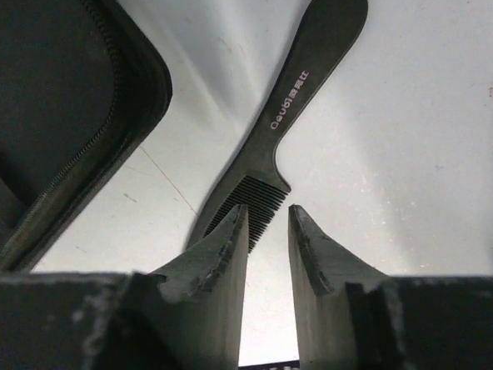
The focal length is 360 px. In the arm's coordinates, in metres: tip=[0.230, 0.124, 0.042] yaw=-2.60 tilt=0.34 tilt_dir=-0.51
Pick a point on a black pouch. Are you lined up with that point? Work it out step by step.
Black pouch: at (42, 82)
Where the gripper would land: (280, 170)
Offset right in the picture ≈ -0.088 m
Offset up in the picture ≈ 0.050 m
Picture right, in the arm's axes = (cos(yaw), sin(yaw)) = (cos(-2.60), sin(-2.60)) = (-0.857, -0.516)
Picture up, in the arm's axes = (-sin(yaw), cos(yaw)) = (0.516, -0.857)
Move = offset right × picture right + offset up × picture up = -0.088 × (-0.857, -0.516) + 0.050 × (0.516, -0.857) = (0.101, 0.003) m
New position = tip + move = (0.230, 0.124) + (0.101, 0.003) = (0.331, 0.127) m
Distance to move = √(0.101² + 0.003²) = 0.101 m
Lined up (within 0.02 m)? 0.101 ≥ 0.02, so no
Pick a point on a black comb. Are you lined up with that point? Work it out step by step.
Black comb: at (250, 186)
Where the gripper would land: (280, 170)
Offset right in the picture ≈ -0.015 m
Offset up in the picture ≈ -0.011 m
Picture right, in the arm's axes = (cos(yaw), sin(yaw)) = (cos(-2.60), sin(-2.60)) = (-0.857, -0.516)
Picture up, in the arm's axes = (-sin(yaw), cos(yaw)) = (0.516, -0.857)
Move = offset right × picture right + offset up × picture up = -0.015 × (-0.857, -0.516) + (-0.011) × (0.516, -0.857) = (0.007, 0.017) m
New position = tip + move = (0.230, 0.124) + (0.007, 0.017) = (0.237, 0.141) m
Distance to move = √(0.007² + 0.017²) = 0.018 m
Lined up (within 0.02 m)? 0.018 < 0.02, so yes
